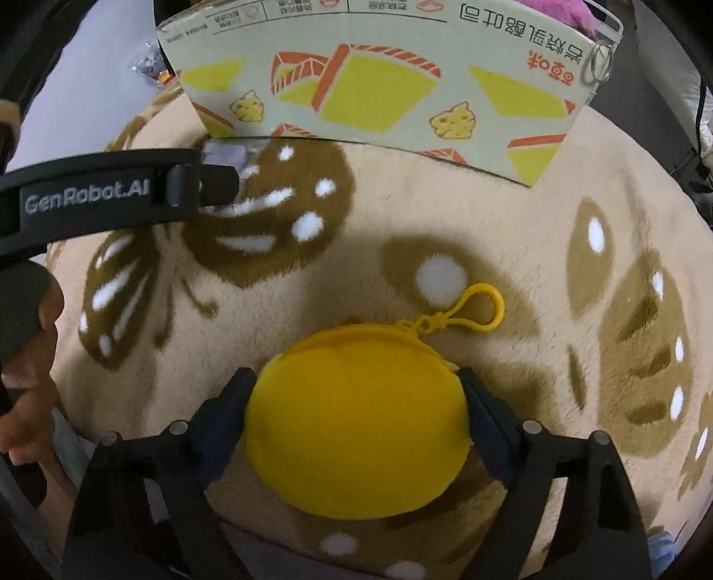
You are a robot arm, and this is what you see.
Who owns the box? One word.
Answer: Unknown
how far away is the cardboard box at pixel column 379, row 89 from the camera in this shot
Report lengths in centimetres.
Answer: 11.3
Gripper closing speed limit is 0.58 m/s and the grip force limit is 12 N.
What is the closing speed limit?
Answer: 0.58 m/s
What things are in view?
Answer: A yellow plush-like item with a clip loop, a printed cardboard box, a brown and beige butterfly-patterned fabric, black gripper parts and part of a hand are in view.
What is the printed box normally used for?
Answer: It is normally used for holding or packaging things, such as food.
